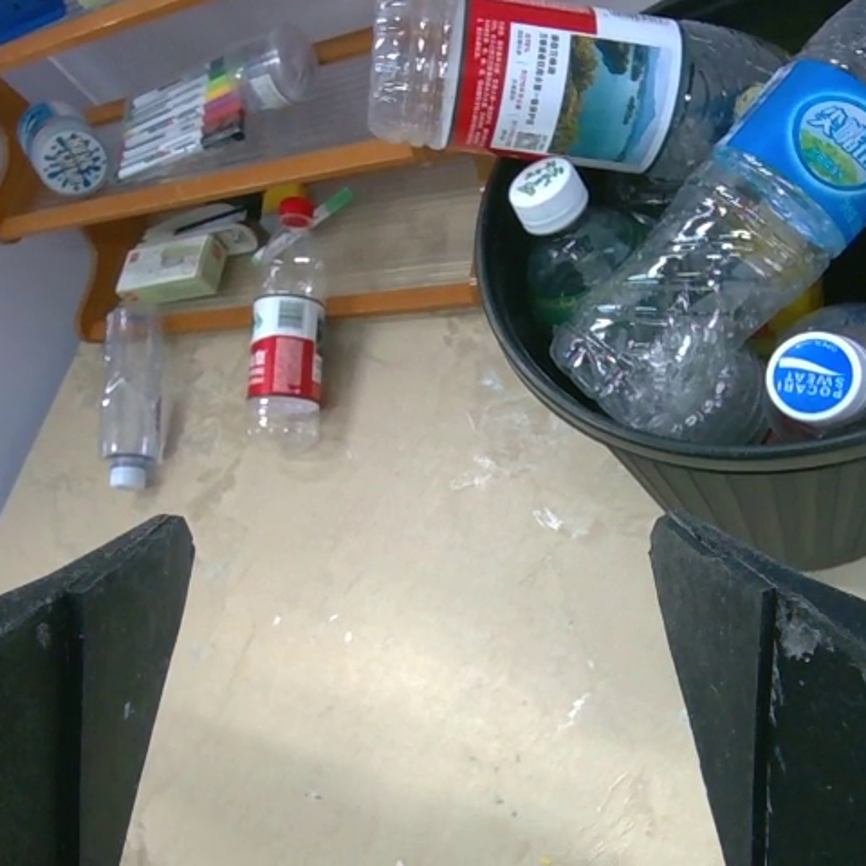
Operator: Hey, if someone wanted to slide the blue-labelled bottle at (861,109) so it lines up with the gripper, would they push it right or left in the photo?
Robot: Left
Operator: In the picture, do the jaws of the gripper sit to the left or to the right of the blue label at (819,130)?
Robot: Left
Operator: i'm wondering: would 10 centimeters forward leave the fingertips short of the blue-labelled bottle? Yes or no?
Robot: Yes
